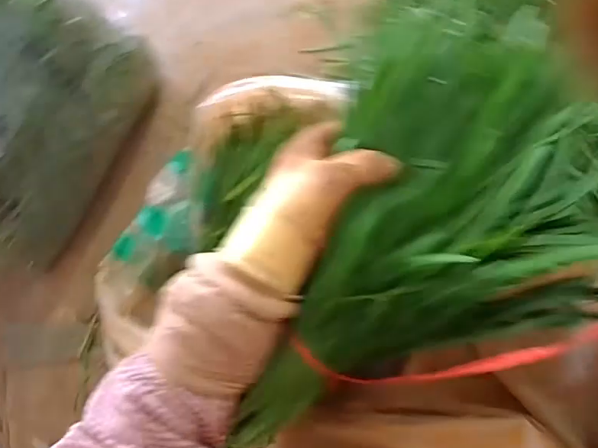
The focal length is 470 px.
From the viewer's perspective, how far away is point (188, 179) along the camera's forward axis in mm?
850

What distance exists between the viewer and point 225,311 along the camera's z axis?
28.8 cm

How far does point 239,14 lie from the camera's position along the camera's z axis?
1.044 meters

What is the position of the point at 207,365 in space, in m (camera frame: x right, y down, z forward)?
(-0.060, 0.094, 0.296)

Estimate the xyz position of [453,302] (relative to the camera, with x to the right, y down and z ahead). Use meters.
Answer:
(0.102, 0.052, 0.295)

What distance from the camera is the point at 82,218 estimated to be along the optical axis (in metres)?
0.911

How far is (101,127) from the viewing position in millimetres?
825

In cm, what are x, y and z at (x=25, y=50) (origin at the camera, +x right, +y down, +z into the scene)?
(-44.9, -28.3, 63.8)

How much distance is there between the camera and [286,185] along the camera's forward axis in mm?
308

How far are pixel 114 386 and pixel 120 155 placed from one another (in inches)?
27.27

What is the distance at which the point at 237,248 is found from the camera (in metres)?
0.297

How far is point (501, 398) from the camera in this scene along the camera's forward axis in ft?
1.129

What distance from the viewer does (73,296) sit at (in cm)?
93.2
